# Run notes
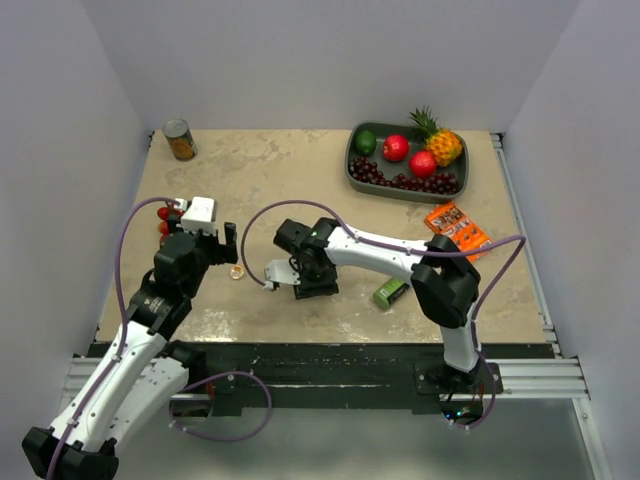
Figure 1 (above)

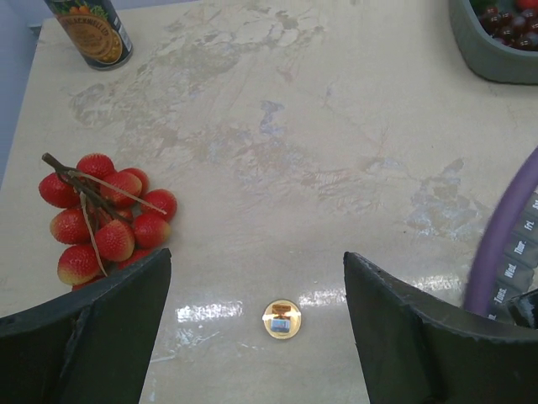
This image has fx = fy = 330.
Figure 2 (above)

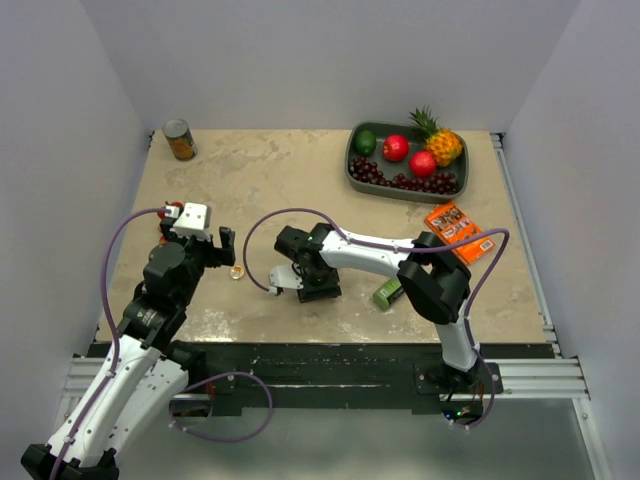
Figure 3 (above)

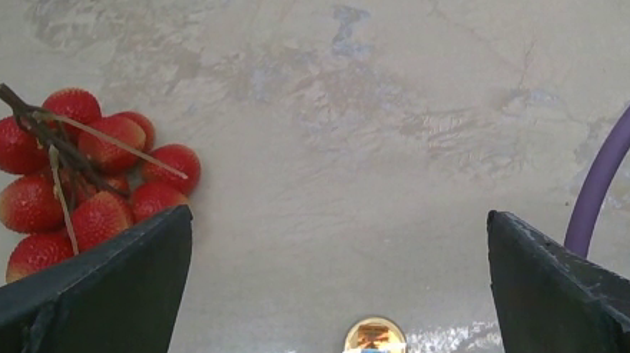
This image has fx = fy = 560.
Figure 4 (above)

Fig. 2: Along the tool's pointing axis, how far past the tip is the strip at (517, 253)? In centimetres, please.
10cm
